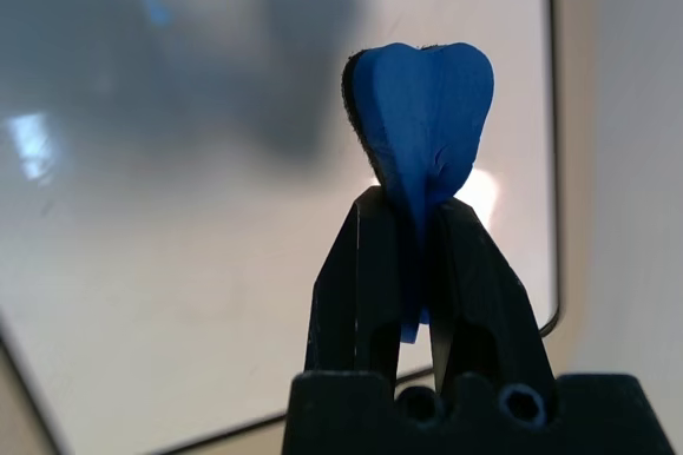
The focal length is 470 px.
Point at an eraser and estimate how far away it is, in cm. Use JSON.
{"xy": [419, 119], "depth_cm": 10.5}
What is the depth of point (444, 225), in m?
0.10
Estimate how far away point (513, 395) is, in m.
0.06
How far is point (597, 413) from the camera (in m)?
0.06
